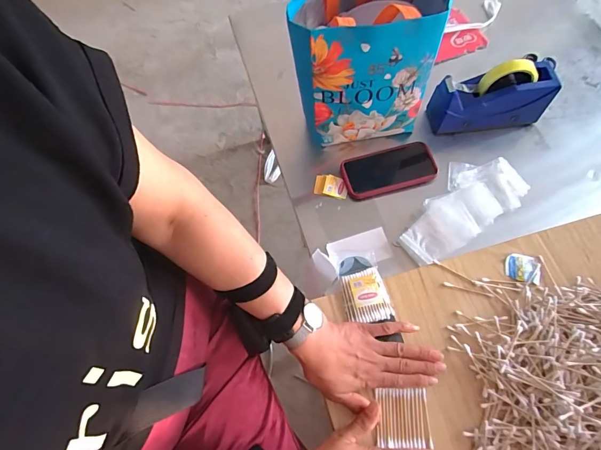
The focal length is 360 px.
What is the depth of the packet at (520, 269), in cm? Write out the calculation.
Edge pixels: (504, 267), (541, 267)
Actual size ≈ 5.5 cm
Apparent size = 541 - 504 = 37 px
Depth = focal length * actual size / apparent size = 360 * 5.5 / 37 = 53.5 cm
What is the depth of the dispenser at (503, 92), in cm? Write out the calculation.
Edge pixels: (426, 117), (560, 81)
Actual size ≈ 25.4 cm
Apparent size = sqrt((560 - 426)^2 + (117 - 81)^2) = 139 px
Depth = focal length * actual size / apparent size = 360 * 25.4 / 139 = 65.8 cm
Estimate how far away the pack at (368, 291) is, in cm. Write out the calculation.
Edge pixels: (357, 272), (373, 322)
Actual size ≈ 7.7 cm
Apparent size = sqrt((373 - 357)^2 + (322 - 272)^2) = 52 px
Depth = focal length * actual size / apparent size = 360 * 7.7 / 52 = 53.3 cm
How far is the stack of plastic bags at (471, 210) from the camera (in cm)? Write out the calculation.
Edge pixels: (400, 245), (511, 166)
Actual size ≈ 24.0 cm
Apparent size = sqrt((511 - 400)^2 + (245 - 166)^2) = 136 px
Depth = focal length * actual size / apparent size = 360 * 24.0 / 136 = 63.5 cm
